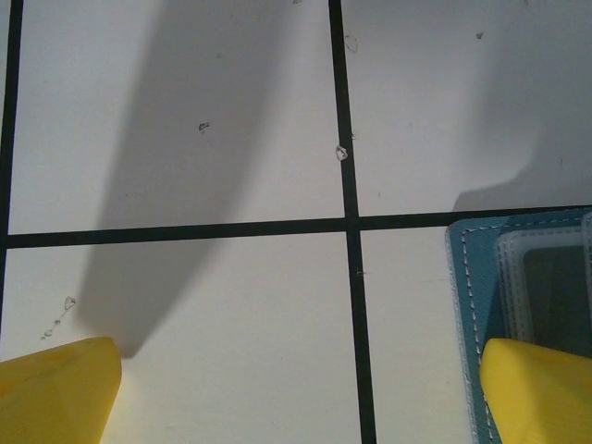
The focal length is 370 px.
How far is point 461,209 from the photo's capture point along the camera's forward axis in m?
0.10

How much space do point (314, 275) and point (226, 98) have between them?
5.8 centimetres

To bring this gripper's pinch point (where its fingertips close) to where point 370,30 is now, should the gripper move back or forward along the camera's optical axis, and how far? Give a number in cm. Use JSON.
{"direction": "forward", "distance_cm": 1.9}

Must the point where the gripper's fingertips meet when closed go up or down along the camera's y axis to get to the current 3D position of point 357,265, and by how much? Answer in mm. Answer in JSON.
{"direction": "up", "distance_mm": 23}

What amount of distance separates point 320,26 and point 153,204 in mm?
75

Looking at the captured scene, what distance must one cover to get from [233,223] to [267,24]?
0.208 feet

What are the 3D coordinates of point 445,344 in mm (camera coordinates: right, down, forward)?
(41, 33, 98)

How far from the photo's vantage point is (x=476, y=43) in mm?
112

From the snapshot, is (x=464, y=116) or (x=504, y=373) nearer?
(x=504, y=373)

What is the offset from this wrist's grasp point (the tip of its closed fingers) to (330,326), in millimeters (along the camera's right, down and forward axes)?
(8, -6, 5)

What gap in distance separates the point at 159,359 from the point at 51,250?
0.04 m

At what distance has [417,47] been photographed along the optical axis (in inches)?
4.41

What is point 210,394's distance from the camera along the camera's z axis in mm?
97

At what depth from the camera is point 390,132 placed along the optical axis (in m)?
0.11

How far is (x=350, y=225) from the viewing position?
103 mm

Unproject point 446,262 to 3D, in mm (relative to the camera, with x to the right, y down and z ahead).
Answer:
(42, 11, 102)

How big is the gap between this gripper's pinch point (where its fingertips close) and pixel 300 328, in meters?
0.008

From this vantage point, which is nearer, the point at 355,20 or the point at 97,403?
the point at 97,403

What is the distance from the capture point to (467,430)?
0.312ft

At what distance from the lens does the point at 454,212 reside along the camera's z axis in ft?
0.34

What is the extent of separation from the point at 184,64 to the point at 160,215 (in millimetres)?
47

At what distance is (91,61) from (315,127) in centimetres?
7.2

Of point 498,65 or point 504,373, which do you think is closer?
point 504,373

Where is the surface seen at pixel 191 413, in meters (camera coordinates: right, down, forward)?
(-0.027, 0.050, 0.096)

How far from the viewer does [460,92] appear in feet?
0.36
